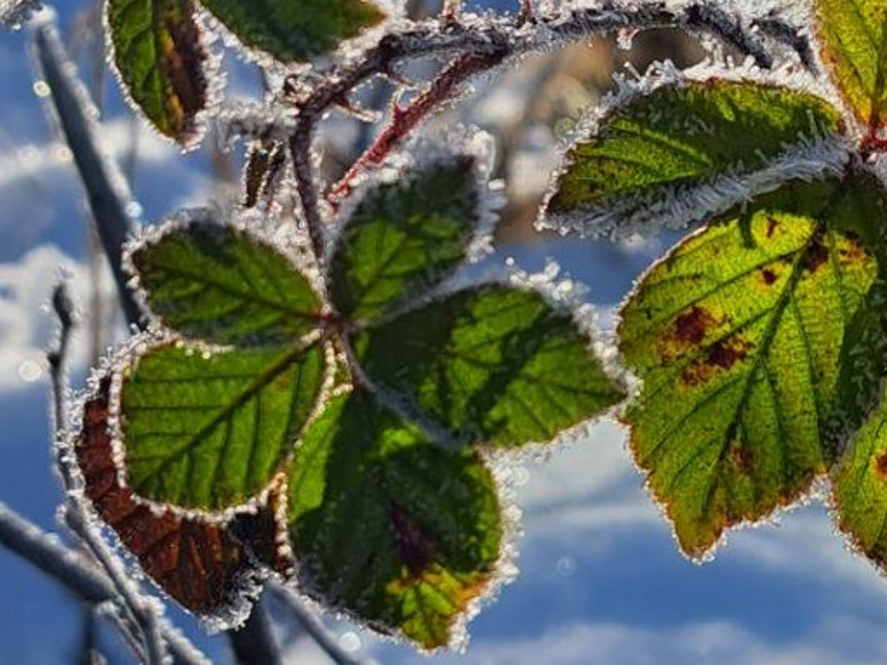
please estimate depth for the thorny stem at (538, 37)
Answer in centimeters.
38.2 cm

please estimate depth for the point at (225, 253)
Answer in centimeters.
36.4 cm

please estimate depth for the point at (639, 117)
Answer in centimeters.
38.5 cm

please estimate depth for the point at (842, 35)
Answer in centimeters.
39.4 cm

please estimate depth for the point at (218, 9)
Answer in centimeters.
36.8 cm

